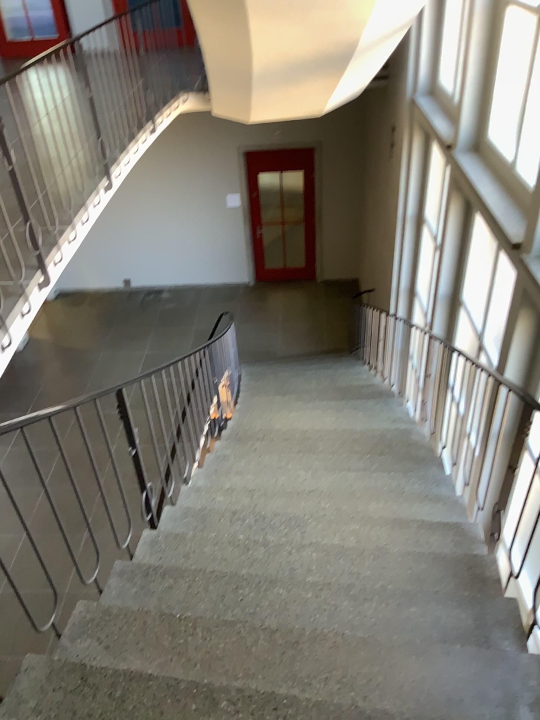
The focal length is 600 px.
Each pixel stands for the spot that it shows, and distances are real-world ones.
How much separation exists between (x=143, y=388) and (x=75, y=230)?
5.02 ft

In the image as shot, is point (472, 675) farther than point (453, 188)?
No

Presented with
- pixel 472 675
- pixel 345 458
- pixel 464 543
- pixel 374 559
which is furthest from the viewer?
pixel 345 458

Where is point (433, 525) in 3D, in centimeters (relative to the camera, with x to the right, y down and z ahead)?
(82, 87, 297)

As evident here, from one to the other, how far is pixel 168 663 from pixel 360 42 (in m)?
4.08

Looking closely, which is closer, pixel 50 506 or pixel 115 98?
pixel 50 506

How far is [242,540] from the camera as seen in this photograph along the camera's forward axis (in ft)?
9.24

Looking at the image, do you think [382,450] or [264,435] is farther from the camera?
[264,435]

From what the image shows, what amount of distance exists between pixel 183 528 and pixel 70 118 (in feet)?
8.15

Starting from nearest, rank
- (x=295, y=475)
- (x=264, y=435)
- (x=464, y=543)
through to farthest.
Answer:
(x=464, y=543), (x=295, y=475), (x=264, y=435)

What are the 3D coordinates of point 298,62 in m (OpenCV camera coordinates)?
(0.21, -2.09, 4.28)

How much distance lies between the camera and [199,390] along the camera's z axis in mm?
4012

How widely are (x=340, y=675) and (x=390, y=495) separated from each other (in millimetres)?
1567

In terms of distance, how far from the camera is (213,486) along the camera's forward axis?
140 inches

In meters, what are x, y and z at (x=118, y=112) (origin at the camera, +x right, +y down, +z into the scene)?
(-1.13, -1.80, 4.47)

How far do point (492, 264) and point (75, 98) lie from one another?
2890 mm

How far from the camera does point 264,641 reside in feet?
6.70

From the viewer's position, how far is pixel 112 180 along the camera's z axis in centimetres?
438

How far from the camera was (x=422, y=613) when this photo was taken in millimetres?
2215

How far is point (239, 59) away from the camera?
13.7ft

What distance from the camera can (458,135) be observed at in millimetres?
4273

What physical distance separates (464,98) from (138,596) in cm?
379

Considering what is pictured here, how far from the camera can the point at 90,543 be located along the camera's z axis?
2.28m
